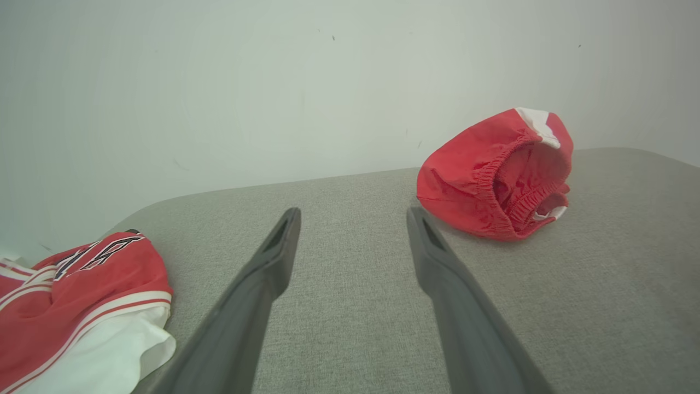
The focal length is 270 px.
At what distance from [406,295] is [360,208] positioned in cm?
15.8

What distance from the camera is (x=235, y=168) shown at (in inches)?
26.31

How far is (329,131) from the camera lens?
0.646m

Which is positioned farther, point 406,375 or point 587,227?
point 587,227

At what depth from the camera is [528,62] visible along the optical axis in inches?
24.06

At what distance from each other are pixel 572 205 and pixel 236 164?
0.670 meters

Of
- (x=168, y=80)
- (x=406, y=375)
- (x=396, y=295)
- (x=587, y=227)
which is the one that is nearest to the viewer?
(x=406, y=375)

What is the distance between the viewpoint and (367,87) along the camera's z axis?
60.9 cm

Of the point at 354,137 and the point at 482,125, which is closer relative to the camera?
the point at 482,125

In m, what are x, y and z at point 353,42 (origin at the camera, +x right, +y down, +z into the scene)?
(-0.001, -0.362, 0.567)

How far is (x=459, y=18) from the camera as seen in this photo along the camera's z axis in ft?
1.844

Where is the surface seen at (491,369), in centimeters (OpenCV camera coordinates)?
(2.9, 3.4, 5.5)

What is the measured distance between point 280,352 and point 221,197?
34.8 centimetres

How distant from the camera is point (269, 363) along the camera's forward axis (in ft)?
0.681

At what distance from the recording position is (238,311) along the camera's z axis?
0.065m

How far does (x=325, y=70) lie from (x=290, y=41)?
0.091m

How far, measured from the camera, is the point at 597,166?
437 millimetres

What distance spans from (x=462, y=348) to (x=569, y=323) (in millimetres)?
217

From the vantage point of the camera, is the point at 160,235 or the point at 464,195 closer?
the point at 464,195

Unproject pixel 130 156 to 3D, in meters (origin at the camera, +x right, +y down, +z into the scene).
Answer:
(-0.549, -0.132, 0.633)

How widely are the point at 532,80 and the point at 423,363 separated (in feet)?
2.350

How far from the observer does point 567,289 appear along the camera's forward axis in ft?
0.773

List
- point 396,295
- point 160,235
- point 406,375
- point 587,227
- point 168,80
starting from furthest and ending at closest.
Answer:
point 168,80 > point 160,235 > point 587,227 > point 396,295 > point 406,375
